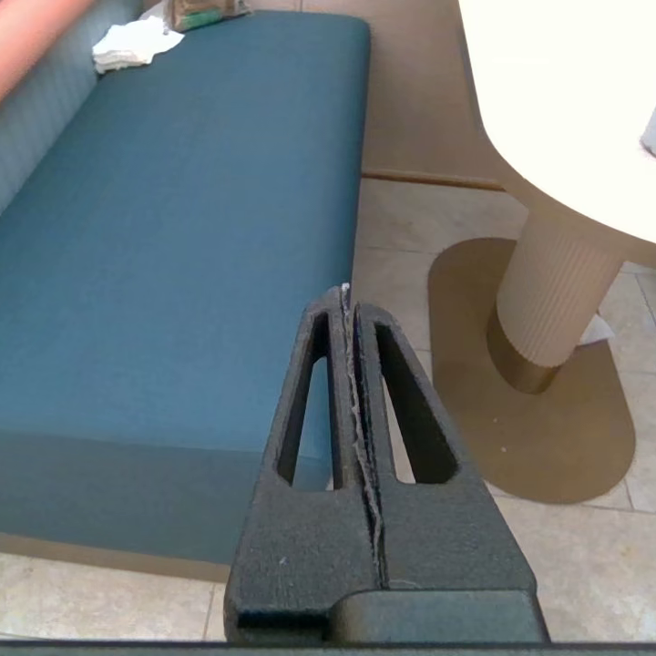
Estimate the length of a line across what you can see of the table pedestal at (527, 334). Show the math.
Actual size ≈ 48.5 cm
Edge pixels: (520, 238), (541, 501)
Size in the image = √((541 - 520)² + (501 - 238)²) = 264 px
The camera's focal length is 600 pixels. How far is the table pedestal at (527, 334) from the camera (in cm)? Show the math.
Depth = focal length × actual size / size in the image = 600 × 48.5 / 264 = 110.2 cm
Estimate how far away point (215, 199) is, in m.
0.869
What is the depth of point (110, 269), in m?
0.769
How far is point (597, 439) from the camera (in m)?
1.151
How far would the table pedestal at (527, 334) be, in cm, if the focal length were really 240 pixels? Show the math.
Depth = focal length × actual size / size in the image = 240 × 48.5 / 264 = 44.1 cm
